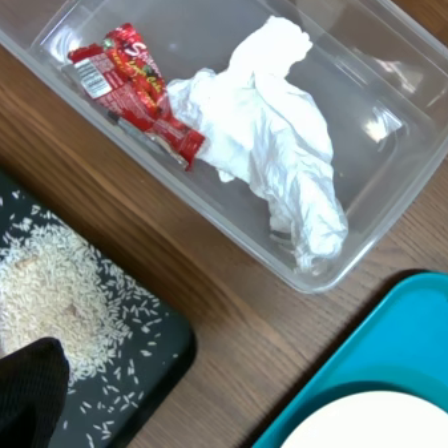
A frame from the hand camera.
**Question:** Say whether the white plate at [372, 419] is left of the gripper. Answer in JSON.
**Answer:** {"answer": false}

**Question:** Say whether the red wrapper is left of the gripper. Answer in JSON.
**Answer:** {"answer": true}

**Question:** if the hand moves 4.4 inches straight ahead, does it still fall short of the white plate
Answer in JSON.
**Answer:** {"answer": true}

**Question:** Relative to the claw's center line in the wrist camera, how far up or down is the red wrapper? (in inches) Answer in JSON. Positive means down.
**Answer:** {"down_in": -0.5}

